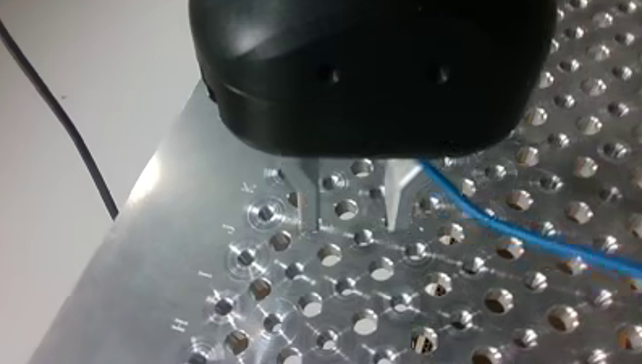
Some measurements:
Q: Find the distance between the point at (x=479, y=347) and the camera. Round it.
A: 6 inches
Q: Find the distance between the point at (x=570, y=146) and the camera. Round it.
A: 8 inches
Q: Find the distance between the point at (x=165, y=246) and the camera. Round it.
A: 8 inches
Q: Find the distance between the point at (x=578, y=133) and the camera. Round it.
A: 8 inches
